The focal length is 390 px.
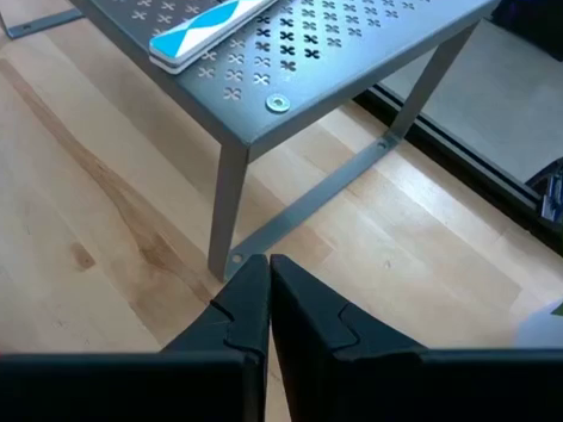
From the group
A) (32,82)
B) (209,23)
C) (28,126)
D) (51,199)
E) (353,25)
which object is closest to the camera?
(209,23)

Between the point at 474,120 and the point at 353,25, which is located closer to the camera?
the point at 353,25

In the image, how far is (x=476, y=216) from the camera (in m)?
0.332

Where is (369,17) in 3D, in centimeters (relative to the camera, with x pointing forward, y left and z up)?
(20.4, -4.5, 10.0)

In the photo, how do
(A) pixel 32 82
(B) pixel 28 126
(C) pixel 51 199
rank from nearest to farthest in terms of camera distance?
(C) pixel 51 199 → (B) pixel 28 126 → (A) pixel 32 82

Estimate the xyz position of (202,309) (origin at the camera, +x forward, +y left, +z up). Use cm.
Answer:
(23.9, 5.0, -6.2)

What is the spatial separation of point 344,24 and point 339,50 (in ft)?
0.074

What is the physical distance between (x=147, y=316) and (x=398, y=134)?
26.2cm

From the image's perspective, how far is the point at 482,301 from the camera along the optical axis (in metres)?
0.289

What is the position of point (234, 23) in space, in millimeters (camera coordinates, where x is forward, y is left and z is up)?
(165, 20, 81)

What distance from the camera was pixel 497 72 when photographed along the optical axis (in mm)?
2074

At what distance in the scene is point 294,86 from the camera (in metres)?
0.162

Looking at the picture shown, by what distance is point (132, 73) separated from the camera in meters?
0.341

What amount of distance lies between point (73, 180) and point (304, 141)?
0.189m

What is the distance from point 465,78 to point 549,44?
62.9 centimetres

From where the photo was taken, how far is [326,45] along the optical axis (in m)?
0.183

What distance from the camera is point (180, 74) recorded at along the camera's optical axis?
0.496ft

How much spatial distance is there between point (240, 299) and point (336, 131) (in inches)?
11.68

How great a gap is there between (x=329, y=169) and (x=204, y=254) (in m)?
0.130

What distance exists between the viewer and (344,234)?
294 mm

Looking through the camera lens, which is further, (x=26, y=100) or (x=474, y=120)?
(x=474, y=120)

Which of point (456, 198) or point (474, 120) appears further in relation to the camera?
point (474, 120)

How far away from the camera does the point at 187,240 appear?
0.864ft
